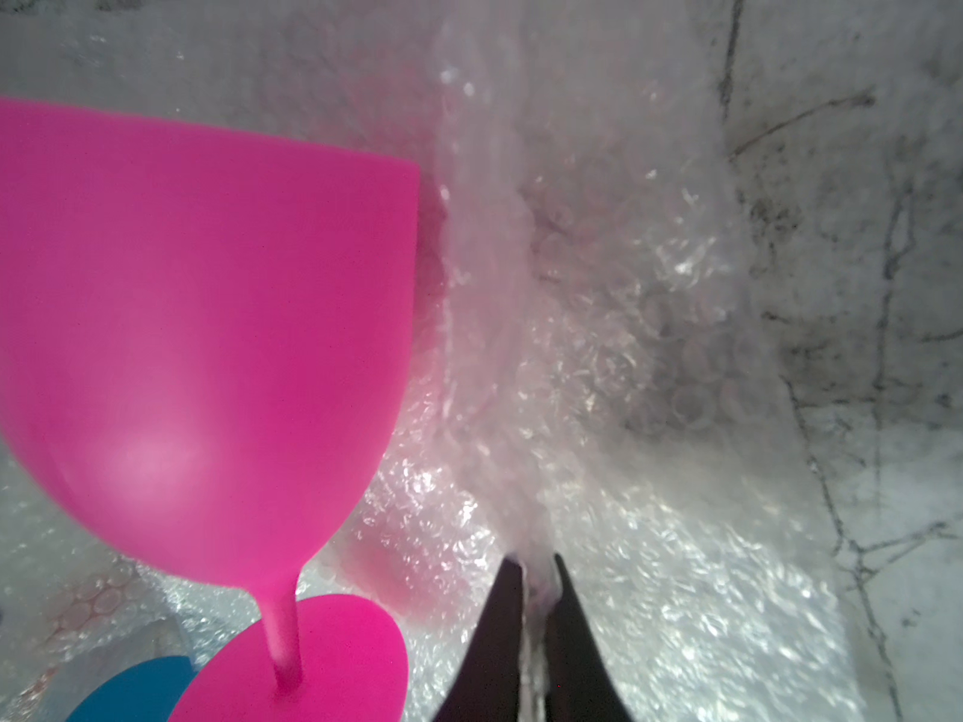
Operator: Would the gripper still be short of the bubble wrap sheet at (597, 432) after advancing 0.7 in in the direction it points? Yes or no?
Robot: Yes
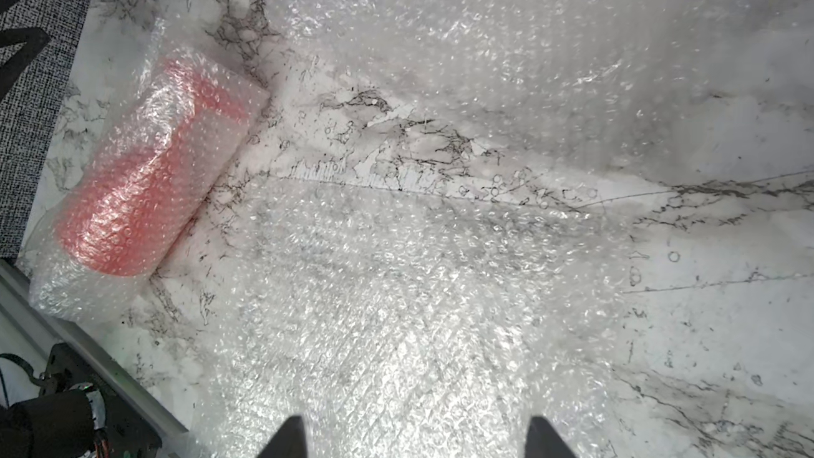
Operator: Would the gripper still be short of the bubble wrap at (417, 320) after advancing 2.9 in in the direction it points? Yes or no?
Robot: Yes
